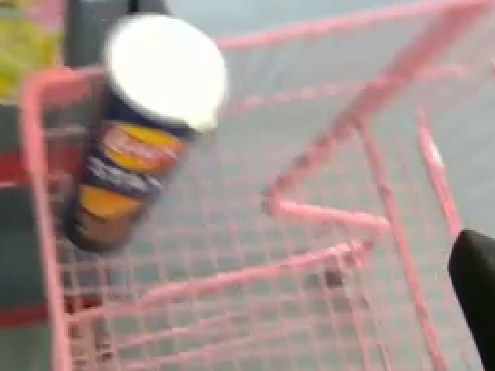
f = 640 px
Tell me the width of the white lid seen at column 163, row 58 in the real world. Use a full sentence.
A grasp on the white lid seen at column 163, row 58 requires a jaw opening of about 2.7 inches.

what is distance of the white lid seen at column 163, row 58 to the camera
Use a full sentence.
In this image, the depth of the white lid seen at column 163, row 58 is roughly 13.6 inches.

